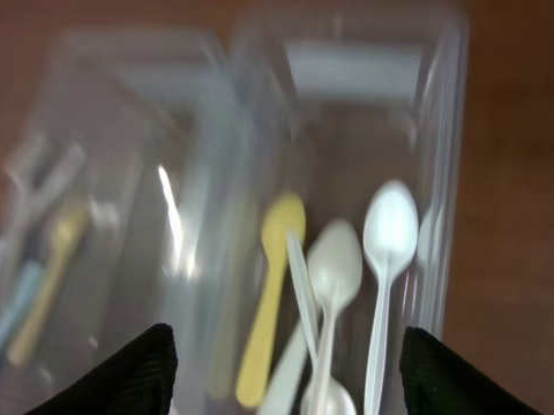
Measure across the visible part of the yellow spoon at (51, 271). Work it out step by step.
True size ≈ 15.7 cm
Opposite edges: (12, 363), (81, 201)
Size in the image = √((81 − 12)² + (363 − 201)²) = 176 px
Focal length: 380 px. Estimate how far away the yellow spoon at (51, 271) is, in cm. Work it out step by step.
Distance = focal length × true size / size in the image = 380 × 15.7 / 176 = 33.9 cm
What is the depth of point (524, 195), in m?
0.264
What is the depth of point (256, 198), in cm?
31.1
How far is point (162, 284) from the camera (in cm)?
31.6
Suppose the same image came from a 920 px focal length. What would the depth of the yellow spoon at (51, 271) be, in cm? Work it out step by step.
Distance = focal length × true size / size in the image = 920 × 15.7 / 176 = 82.1 cm
